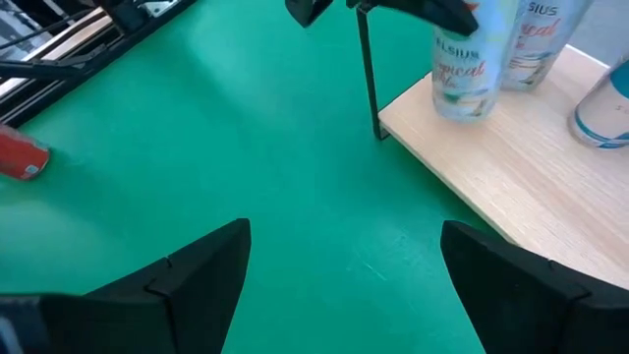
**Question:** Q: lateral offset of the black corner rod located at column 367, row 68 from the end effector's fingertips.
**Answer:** right 3.4 centimetres

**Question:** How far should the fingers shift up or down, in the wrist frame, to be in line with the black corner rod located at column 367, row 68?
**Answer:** up 4.8 centimetres

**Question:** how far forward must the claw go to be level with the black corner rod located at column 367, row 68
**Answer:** 20.9 centimetres

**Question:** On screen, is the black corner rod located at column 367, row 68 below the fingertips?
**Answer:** no

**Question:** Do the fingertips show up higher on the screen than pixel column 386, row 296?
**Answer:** yes

